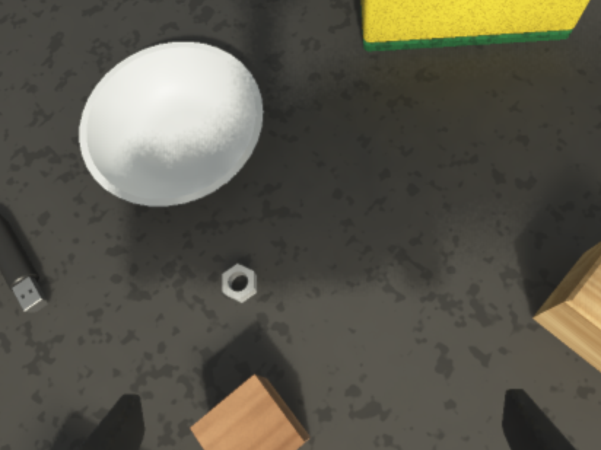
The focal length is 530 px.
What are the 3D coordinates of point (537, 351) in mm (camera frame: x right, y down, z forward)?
(90, 48, 203)

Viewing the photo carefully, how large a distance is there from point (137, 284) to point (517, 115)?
0.181 m

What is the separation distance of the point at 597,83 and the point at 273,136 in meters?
0.148

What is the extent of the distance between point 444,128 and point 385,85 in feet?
0.113

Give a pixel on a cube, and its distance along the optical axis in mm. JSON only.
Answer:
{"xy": [250, 434], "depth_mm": 178}

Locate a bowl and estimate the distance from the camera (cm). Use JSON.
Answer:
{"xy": [171, 124], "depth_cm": 24.6}

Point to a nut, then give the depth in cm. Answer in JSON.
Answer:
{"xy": [232, 275], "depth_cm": 22.0}

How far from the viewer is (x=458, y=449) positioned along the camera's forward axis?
0.195m

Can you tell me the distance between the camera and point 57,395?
21.6cm

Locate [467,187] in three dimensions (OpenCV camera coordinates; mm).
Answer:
(72, -16, 227)

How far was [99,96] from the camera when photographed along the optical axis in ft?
0.767

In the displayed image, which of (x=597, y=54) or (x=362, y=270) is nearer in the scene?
(x=362, y=270)

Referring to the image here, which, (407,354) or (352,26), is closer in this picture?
(407,354)

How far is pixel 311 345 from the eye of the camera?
8.35 inches

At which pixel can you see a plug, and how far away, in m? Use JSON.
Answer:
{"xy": [12, 261], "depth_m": 0.224}

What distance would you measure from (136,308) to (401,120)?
5.56 inches

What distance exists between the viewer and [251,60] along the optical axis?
0.847 feet

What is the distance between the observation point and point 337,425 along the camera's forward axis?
202 mm

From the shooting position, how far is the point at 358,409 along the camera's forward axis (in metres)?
0.203

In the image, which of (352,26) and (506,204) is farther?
(352,26)

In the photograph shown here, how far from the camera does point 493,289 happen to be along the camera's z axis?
0.212 metres
